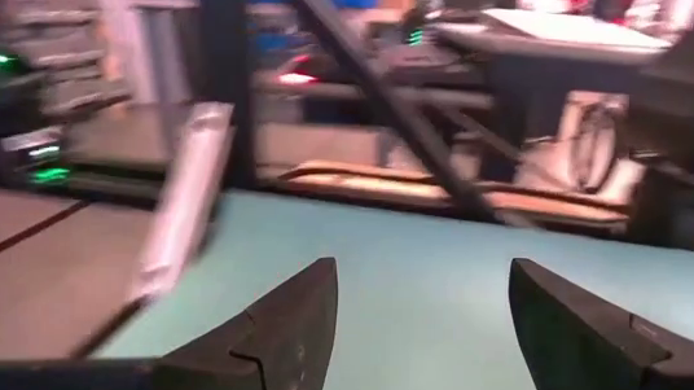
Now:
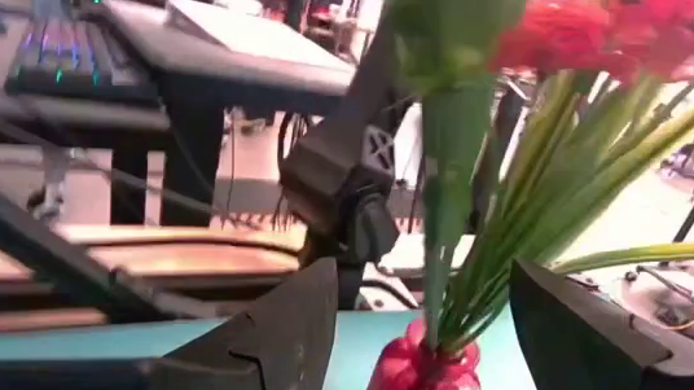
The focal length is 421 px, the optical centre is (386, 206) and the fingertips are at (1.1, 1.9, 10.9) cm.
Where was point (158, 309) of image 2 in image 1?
[495, 218]
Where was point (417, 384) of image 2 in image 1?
out of view
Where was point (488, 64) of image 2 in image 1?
out of view
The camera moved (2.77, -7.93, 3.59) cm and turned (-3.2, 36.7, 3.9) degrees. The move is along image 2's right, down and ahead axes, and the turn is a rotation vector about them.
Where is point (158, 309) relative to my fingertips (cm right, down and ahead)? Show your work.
In image 1: (495, 218)
Lens distortion: small
Without the rotation = (495, 218) rotated by (3.2, -36.7, -3.9) degrees = (214, 196)
Shift in y = 196 - 309 = -113 px
Pixels from centre = 196 - 206 = -10 px
Depth = (focal length · move down - pixels from centre · move ahead) / shift = (421 · (-7.93) - (-10) · 3.59) / (-113) = (-3338.53 - (-35.9)) / (-113) = -3302.63 / (-113) = 29.2 cm
Right of the camera ≈ -16.0 cm
Down from the camera ≈ 7.2 cm
From the fingertips = (right, down, depth) - fingertips = (-16.0, 7.2, 29.2) - (1.1, 1.9, 10.9) = (-17.1, 5.3, 18.3) cm
If I closed now, would that point be between the fingertips? no
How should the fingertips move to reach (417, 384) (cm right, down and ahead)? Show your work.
In image 1: out of view, so can't triangulate
Depth by eye ≈ 18.0 cm
Right of the camera = (x - centre x) · depth / focal length = (417 - 386) · 18.0 / 421 = 1.3 cm
Down from the camera = (y - centre y) · depth / focal length = (384 - 206) · 18.0 / 421 = 7.6 cm
From the fingertips = (right, down, depth) - fingertips = (1.3, 7.6, 18.0) - (1.1, 1.9, 10.9) = (0.2, 5.7, 7.1) cm
If I closed now, would that point be between the fingertips? no
